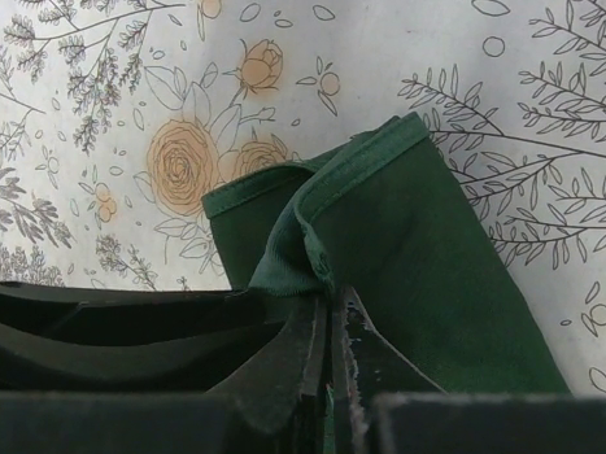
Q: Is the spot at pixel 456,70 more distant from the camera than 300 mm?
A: no
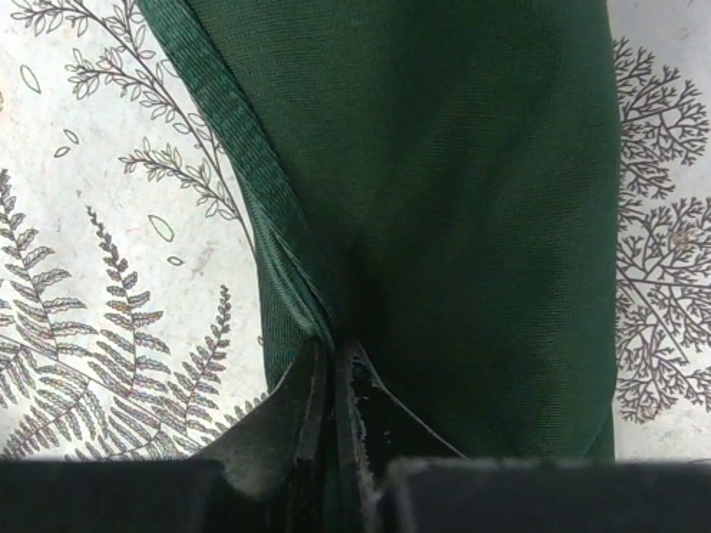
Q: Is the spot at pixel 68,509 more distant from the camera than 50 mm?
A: no
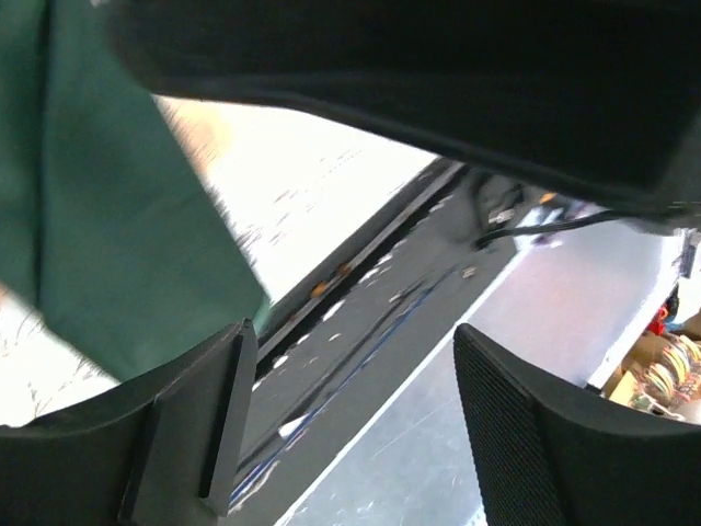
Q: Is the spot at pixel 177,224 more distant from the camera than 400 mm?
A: no
